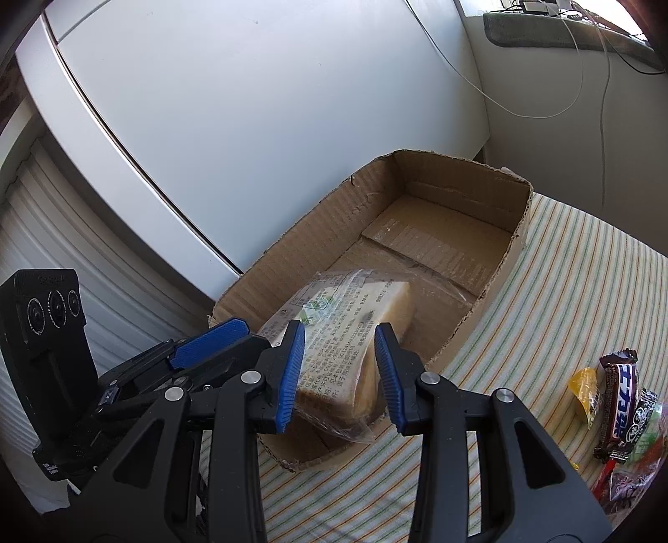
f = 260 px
**Question:** What's the depth to pixel 426,397? Round it.
**Answer:** Around 7 cm

**Question:** What's the depth to pixel 351,460? Round it.
**Answer:** Around 14 cm

**Question:** What's the depth to pixel 200,199? Round it.
**Answer:** Around 21 cm

